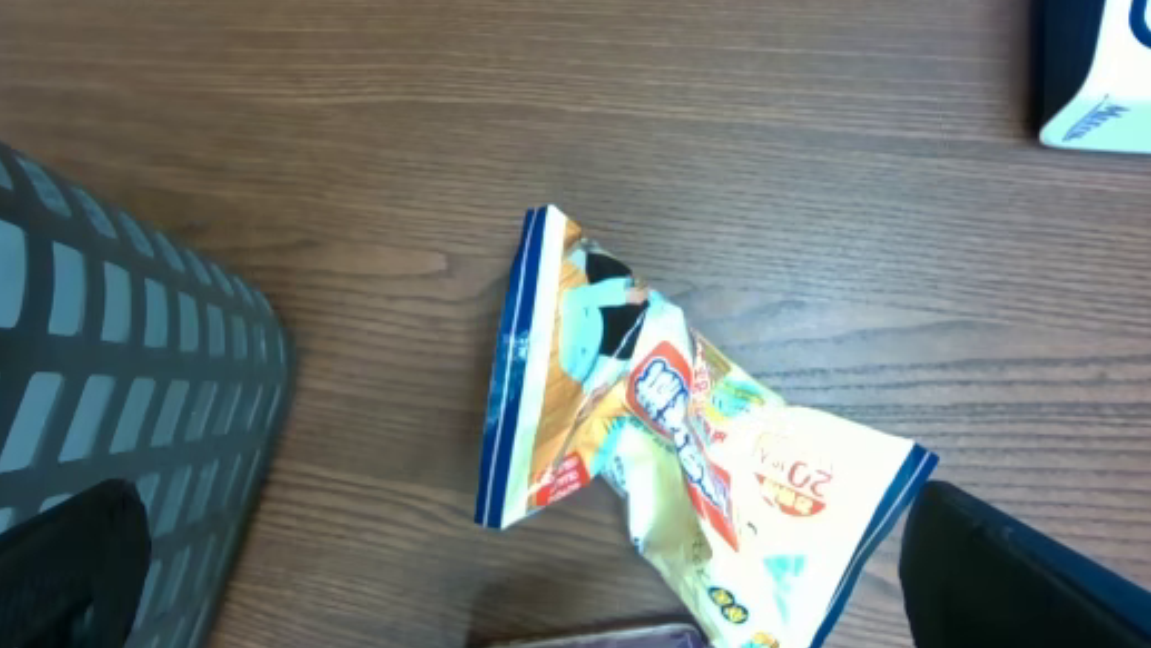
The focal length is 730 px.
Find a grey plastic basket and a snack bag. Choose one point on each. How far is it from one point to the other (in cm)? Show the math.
Grey plastic basket: pixel (43, 357), depth ≈ 18.5 cm
Snack bag: pixel (769, 488), depth ≈ 31.7 cm
Offset in the image plane ≈ 24.5 cm
Depth offset = 31.7 − 18.5 = 13.2 cm
Total distance = √(offset in the image plane² + depth offset²) = √(24.5² + 13.2²) = 27.8 cm
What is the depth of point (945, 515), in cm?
8.1
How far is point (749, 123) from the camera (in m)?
0.39
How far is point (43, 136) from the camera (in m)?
0.45
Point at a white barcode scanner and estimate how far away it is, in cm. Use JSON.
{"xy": [1129, 45], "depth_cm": 30.0}
